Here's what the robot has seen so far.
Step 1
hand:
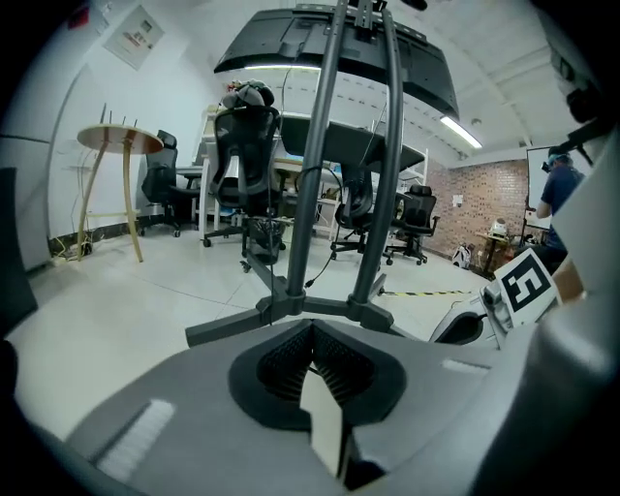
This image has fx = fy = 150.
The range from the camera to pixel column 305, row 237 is 35 cm.
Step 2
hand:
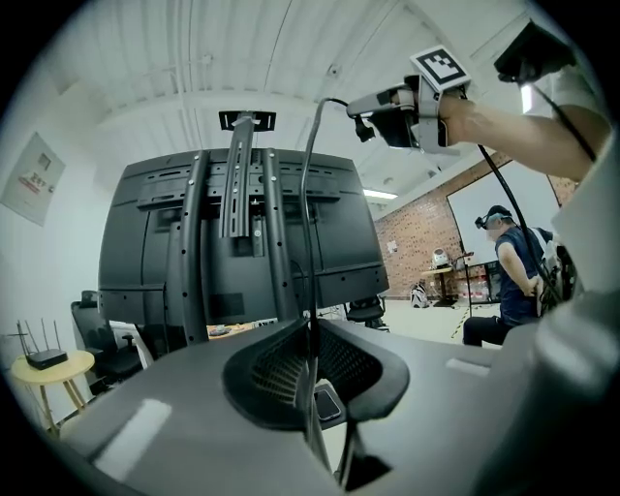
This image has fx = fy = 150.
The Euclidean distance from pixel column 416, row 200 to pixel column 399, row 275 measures 208 cm.
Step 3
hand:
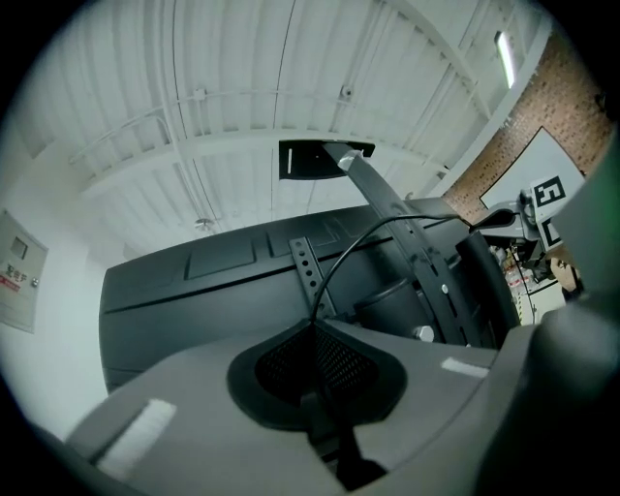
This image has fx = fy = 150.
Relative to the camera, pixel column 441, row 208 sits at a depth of 42 cm.
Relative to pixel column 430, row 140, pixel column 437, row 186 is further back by 102 cm.
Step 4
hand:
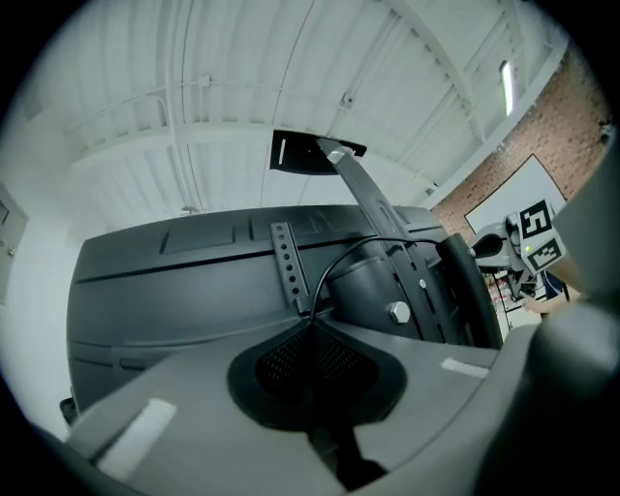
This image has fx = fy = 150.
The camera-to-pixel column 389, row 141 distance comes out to 152 cm.
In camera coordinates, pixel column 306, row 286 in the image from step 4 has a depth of 18 cm.
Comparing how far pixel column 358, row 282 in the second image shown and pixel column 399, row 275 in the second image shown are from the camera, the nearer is pixel column 358, row 282 in the second image shown.
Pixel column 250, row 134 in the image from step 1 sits 78 cm from the camera.
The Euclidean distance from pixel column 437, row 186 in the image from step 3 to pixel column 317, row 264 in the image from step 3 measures 412 cm.
